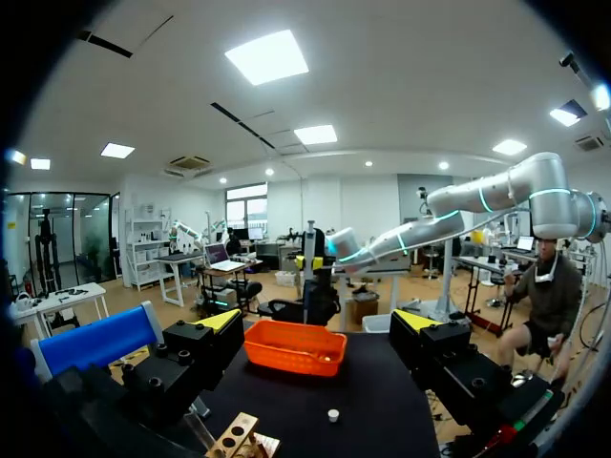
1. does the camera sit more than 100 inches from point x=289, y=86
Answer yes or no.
no
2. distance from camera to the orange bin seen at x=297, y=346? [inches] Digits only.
23.7
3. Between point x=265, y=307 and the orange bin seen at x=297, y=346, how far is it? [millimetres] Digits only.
1400
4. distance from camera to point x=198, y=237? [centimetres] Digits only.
249.2
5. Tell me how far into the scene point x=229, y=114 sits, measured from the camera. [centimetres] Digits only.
203.2
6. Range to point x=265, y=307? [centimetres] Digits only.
189.3
